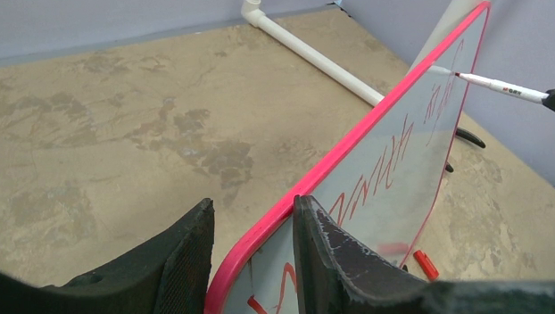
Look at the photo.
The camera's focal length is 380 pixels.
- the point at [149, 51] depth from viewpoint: 628 mm.
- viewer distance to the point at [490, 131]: 824 mm.
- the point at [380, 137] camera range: 220 mm.
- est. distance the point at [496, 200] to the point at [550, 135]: 221 mm.
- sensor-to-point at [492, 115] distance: 810 mm.
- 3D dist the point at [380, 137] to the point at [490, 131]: 728 mm.
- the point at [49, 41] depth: 575 mm.
